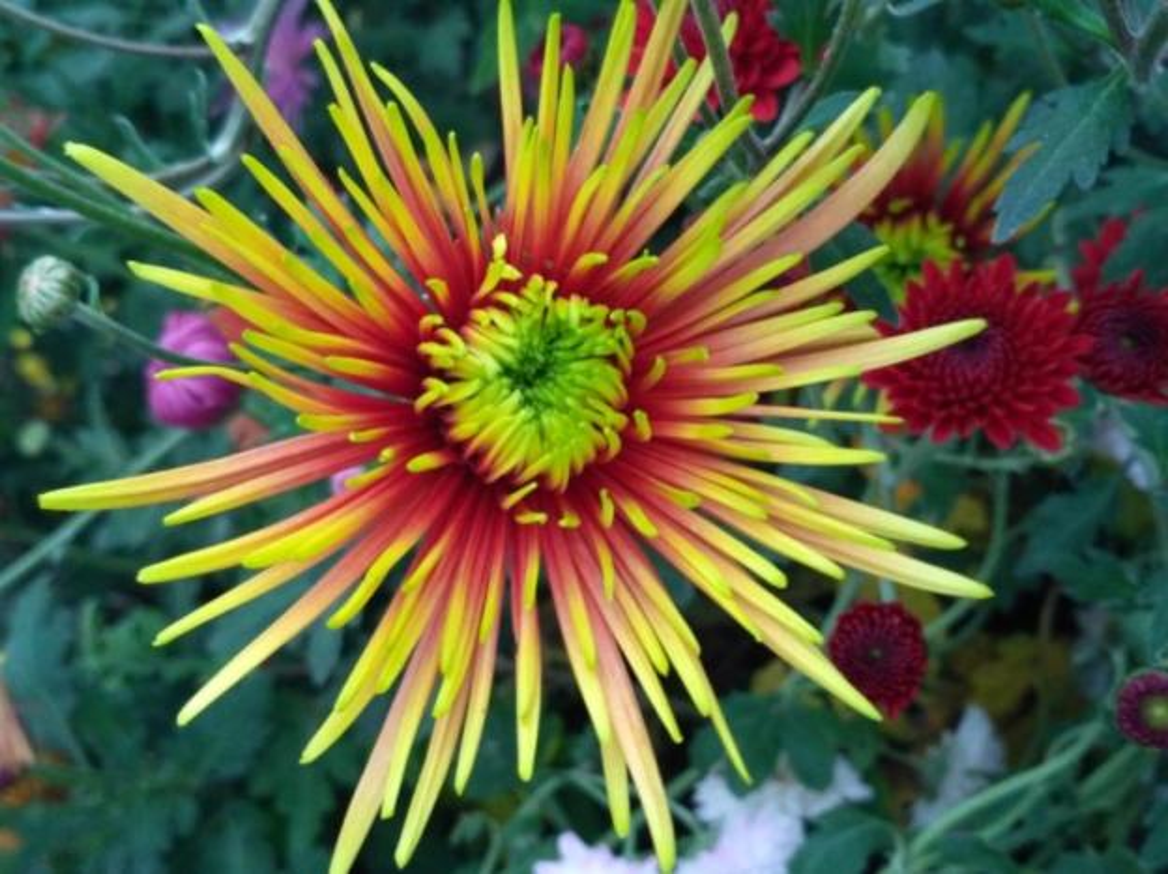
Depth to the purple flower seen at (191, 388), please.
I'd say 48.6 cm.
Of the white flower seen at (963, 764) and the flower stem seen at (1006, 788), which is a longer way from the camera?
My answer is the white flower.
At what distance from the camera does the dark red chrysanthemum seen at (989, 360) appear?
Looks like 40.6 cm.
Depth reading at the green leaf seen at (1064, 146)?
I'd say 39.2 cm.
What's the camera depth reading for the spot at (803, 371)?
It's 38.0 cm away.
